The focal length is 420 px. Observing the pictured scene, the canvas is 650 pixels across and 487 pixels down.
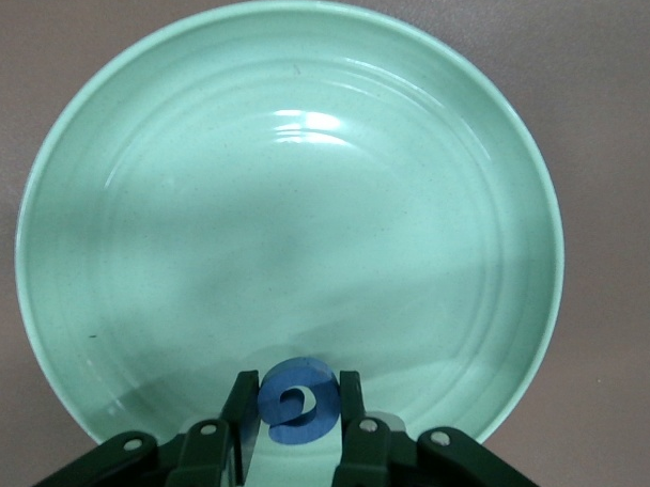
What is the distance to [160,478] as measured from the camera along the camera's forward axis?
0.342 feet

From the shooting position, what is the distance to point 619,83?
0.161 meters

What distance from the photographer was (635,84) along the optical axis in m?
0.161

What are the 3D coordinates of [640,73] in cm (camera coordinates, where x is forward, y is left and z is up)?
(16.0, -12.4, 6.7)

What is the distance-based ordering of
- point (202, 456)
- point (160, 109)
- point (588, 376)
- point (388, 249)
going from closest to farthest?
point (202, 456) → point (160, 109) → point (388, 249) → point (588, 376)

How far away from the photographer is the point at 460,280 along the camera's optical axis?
6.74 inches

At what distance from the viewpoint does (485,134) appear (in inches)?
5.75

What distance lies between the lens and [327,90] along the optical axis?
0.497ft

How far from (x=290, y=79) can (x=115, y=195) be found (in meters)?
0.080

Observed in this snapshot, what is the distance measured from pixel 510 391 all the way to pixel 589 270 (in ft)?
0.213

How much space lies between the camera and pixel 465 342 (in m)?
0.176

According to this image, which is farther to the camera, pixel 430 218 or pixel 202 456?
pixel 430 218

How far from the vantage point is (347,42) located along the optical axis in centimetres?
13.8

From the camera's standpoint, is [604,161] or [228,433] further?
[604,161]

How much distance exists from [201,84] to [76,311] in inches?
3.92

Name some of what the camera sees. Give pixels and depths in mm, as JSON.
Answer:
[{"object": "light green plate", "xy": [292, 177], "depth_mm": 161}]

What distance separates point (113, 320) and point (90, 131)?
7.6 centimetres

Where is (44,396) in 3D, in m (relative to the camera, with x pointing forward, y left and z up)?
(0.184, 0.126, -0.069)
